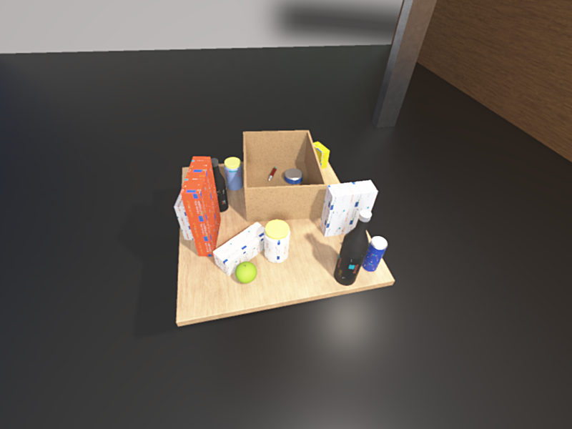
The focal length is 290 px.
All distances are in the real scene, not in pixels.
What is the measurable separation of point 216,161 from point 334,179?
1.901ft

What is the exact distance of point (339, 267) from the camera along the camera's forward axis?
2.983ft

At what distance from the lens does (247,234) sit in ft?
3.278

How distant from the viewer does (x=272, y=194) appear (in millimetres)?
1044

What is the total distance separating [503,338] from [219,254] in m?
1.530

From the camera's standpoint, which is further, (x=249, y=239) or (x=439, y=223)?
(x=439, y=223)

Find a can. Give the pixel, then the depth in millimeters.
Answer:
[293, 176], 1292 millimeters

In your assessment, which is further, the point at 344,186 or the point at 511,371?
the point at 511,371

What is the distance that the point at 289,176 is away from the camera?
4.235 feet

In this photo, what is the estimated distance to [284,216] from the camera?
1134 mm

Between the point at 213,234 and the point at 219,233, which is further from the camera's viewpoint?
the point at 219,233

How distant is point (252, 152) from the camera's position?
1.365 metres

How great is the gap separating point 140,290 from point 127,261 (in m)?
0.240

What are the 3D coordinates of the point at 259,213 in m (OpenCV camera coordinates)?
(-0.103, -0.004, 1.107)

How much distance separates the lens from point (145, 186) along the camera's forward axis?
2.195 m

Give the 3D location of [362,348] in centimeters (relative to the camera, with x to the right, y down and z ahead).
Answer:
(37.5, 66.0, 141.3)

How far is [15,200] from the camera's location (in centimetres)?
203.6

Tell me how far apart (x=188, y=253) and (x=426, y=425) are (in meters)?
1.210

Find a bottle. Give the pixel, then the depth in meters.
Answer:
(352, 251), 0.822 meters

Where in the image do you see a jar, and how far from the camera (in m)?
[277,241], 0.916 m
